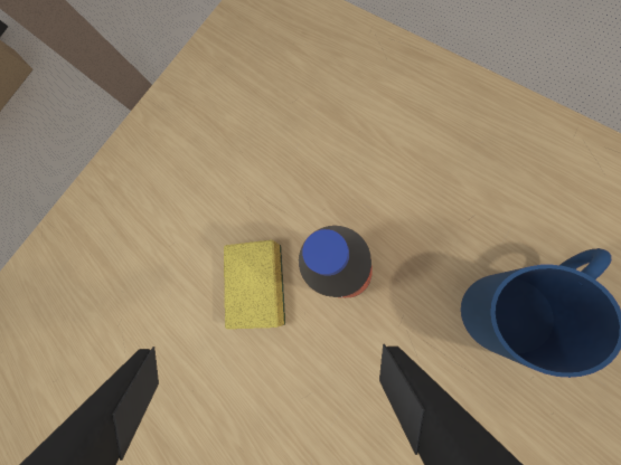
To bring the tool in line with the mug, nudge it right.
In its own frame, the gripper should go toward the bottle by 4.1 centimetres right and 0.9 centimetres up.
In the camera picture, the vertical way to aim at the spot at x=338, y=432 is down.
Measured along the approach axis, the fingertips are short of the sponge by 22.7 centimetres.
The axial distance from the jaws to the mug is 15.8 centimetres.
The forward offset of the bottle from the gripper's fingertips along the gripper's pointing direction is 9.4 centimetres.
The spot at x=275, y=343 sits 26.2 centimetres from the gripper's fingertips.
The distance between the lens and the spot at x=402, y=314 is 33.3 centimetres.
